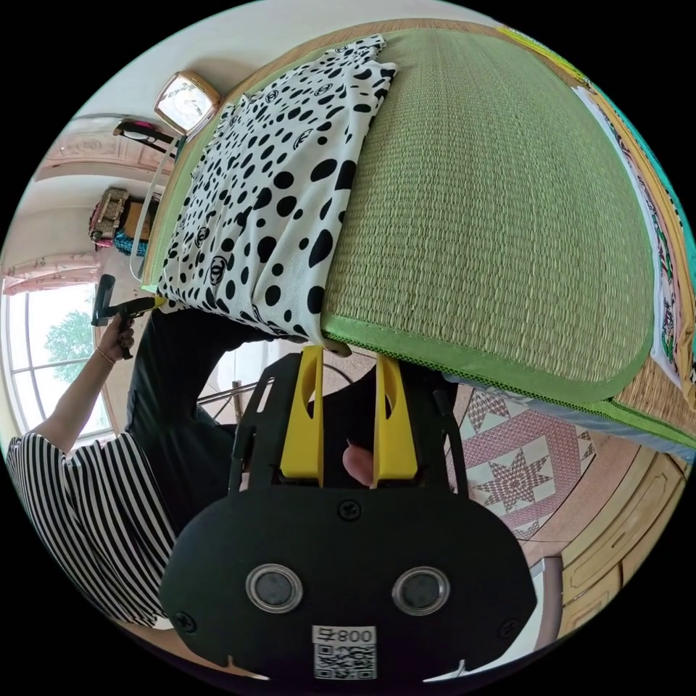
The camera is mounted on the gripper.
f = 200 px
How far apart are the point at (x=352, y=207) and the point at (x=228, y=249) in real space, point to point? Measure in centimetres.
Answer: 18.1 cm
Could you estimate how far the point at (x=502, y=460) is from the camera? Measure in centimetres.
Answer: 58.4 cm
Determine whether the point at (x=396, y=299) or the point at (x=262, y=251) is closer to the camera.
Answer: the point at (x=396, y=299)
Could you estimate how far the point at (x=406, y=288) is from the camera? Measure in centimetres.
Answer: 13.0 cm
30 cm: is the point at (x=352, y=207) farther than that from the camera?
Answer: no
